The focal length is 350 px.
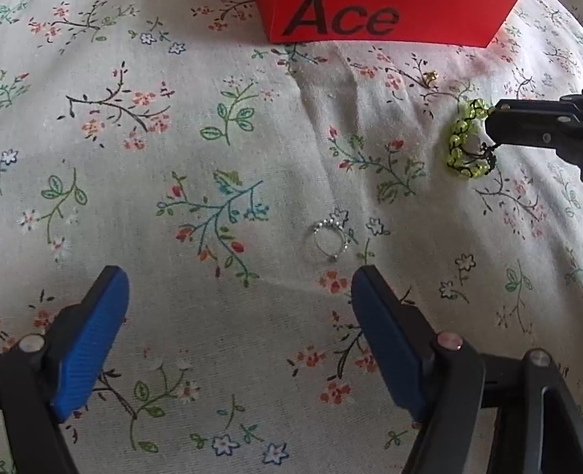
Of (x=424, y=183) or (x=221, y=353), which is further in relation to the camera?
(x=424, y=183)

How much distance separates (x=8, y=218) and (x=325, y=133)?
0.154 metres

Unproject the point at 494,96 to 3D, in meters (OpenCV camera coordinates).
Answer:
(0.135, -0.082, 0.186)

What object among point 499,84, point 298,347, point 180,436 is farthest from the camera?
point 499,84

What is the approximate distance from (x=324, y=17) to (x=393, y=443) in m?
0.206

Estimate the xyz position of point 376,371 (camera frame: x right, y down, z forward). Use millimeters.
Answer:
(35, 53, 129)

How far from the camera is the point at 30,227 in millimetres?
120

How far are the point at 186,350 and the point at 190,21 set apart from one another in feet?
0.577

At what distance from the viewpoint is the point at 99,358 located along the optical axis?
0.083m

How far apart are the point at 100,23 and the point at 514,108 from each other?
0.802 feet

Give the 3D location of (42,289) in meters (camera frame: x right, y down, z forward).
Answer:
(-0.097, 0.025, 0.114)

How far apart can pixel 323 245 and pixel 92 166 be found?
0.106 meters

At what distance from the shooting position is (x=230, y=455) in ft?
0.353

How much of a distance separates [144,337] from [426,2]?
224 millimetres

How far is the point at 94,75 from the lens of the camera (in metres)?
0.143

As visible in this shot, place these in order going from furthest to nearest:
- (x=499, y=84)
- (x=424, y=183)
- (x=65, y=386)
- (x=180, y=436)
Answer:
1. (x=499, y=84)
2. (x=424, y=183)
3. (x=180, y=436)
4. (x=65, y=386)

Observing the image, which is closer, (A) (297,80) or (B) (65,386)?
(B) (65,386)

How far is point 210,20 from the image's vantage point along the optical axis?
17.5 centimetres

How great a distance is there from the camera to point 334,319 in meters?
0.135

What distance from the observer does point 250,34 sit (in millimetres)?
177

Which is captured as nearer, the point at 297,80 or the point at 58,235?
the point at 58,235

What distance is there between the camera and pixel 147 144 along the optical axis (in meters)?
0.142

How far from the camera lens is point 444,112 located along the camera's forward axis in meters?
0.170
